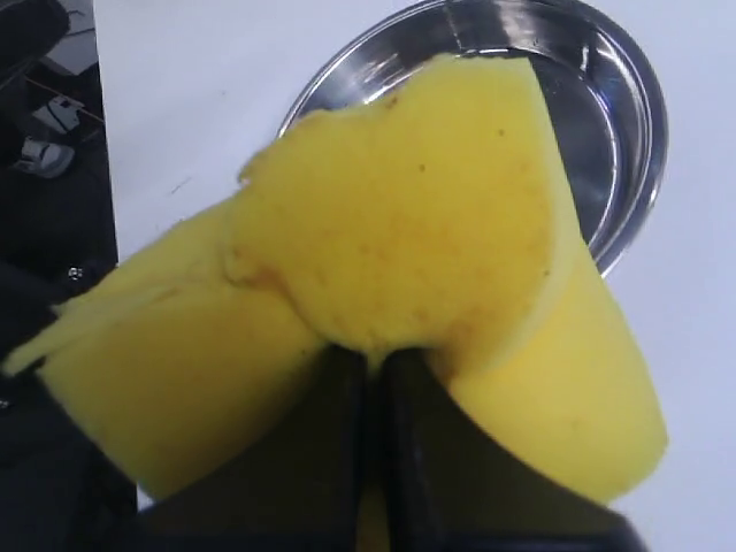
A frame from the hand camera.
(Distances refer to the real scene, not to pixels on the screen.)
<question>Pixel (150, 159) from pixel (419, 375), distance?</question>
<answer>Roughly 41.8 centimeters.</answer>
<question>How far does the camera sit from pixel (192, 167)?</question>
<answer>Pixel (192, 167) sits about 43.7 centimeters away.</answer>
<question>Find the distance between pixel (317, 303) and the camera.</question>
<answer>10.7 centimeters from the camera.</answer>
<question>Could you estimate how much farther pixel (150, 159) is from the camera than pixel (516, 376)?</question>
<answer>My estimate is 34.9 centimeters.</answer>
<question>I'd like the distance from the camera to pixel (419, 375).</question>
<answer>Somewhere near 9.9 centimeters.</answer>
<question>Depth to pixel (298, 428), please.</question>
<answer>About 8.0 centimeters.</answer>
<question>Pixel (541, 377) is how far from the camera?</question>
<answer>Depth: 11.5 centimeters.</answer>
